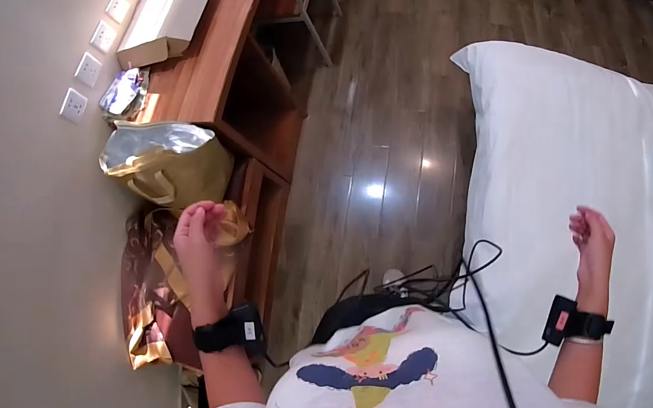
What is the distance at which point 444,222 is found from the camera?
1408 millimetres

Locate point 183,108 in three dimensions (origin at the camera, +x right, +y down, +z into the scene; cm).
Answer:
(-39.6, -26.4, 90.2)

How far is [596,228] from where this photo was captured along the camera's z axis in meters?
0.413

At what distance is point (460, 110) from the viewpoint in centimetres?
147.8

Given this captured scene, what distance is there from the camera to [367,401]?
0.244m

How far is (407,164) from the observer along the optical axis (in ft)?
4.858

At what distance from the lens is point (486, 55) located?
104.8 centimetres

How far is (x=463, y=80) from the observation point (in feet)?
4.831

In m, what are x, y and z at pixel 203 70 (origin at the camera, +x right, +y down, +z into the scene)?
(-0.352, -0.380, 0.917)

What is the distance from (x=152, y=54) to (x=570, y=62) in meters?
1.370

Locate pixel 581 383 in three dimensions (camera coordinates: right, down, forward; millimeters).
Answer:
(341, 241, 342)

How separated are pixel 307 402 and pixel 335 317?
28.2 cm

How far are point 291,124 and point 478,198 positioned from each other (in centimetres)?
86.1

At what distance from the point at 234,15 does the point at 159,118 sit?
1.231 ft

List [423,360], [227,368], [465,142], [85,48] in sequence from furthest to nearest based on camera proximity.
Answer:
[465,142], [85,48], [227,368], [423,360]

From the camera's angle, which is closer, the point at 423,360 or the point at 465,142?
the point at 423,360

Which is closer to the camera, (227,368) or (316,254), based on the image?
(227,368)

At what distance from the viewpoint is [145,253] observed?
110.3 cm

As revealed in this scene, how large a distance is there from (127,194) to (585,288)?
50.24 inches

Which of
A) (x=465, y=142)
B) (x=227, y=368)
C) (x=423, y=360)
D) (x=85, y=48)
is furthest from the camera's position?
(x=465, y=142)

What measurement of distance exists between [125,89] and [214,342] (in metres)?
0.862

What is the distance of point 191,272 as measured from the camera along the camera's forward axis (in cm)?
41.3
